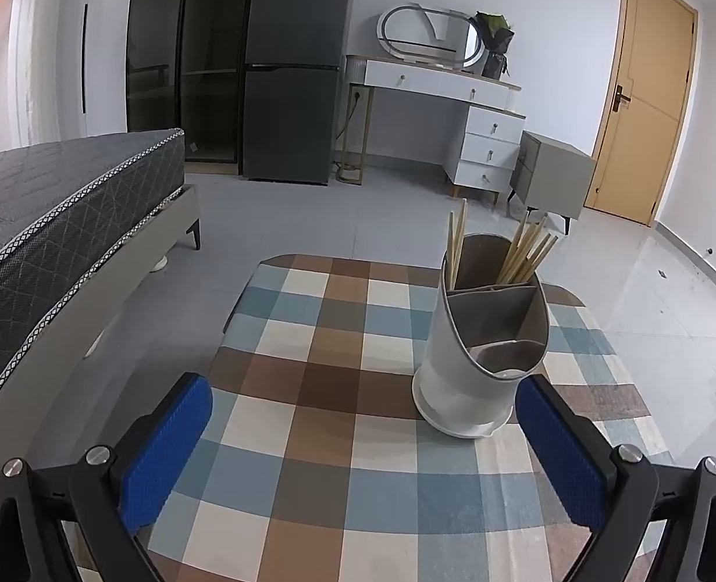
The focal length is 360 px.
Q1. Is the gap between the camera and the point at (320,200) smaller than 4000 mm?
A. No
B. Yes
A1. B

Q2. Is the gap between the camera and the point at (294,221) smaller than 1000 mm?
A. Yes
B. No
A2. B

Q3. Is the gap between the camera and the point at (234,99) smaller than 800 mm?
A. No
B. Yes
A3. A

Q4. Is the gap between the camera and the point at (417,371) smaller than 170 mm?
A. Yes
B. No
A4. B

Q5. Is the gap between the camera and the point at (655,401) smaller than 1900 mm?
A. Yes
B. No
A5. A

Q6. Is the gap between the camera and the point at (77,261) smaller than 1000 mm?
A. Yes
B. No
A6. A

